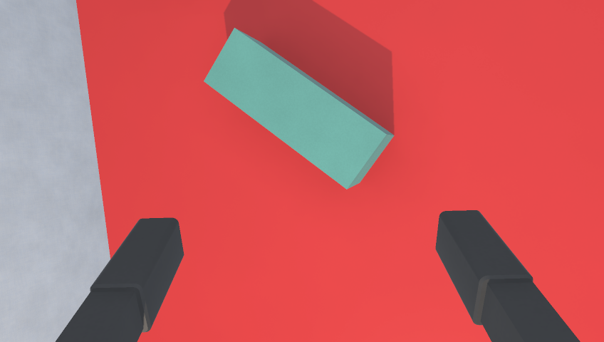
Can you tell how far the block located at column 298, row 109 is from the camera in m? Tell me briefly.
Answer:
Its depth is about 0.199 m.
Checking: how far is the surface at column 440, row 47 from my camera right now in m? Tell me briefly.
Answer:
Approximately 0.207 m.
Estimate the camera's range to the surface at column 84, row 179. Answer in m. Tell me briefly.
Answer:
Approximately 0.708 m.
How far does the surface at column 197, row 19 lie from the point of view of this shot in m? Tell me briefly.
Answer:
0.249 m, roughly.
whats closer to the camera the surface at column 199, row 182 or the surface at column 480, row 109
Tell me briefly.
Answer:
The surface at column 480, row 109 is closer to the camera.
